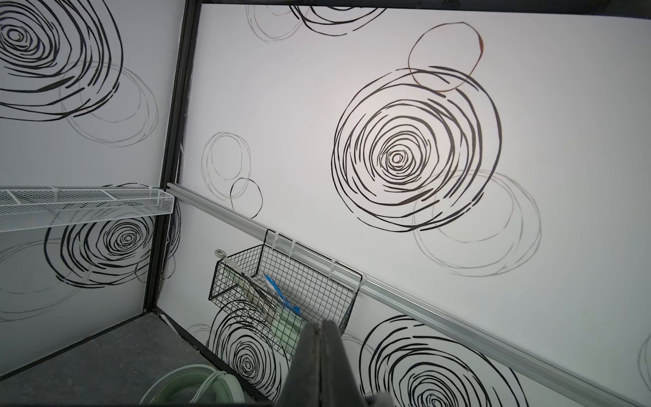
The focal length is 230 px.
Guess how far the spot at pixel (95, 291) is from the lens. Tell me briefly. 67.5 cm or so.
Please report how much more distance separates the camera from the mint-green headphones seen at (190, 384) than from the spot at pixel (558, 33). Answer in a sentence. The mint-green headphones seen at (190, 384) are 22.6 cm farther back.
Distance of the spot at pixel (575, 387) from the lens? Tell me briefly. Depth: 36.4 cm.
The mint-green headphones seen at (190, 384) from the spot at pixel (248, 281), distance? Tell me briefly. Roughly 38.9 cm in a straight line.
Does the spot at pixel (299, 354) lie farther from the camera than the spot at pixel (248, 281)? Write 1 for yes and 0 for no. 0
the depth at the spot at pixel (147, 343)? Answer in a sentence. I'd estimate 67.5 cm.
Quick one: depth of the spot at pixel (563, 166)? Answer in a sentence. I'd say 36.9 cm.
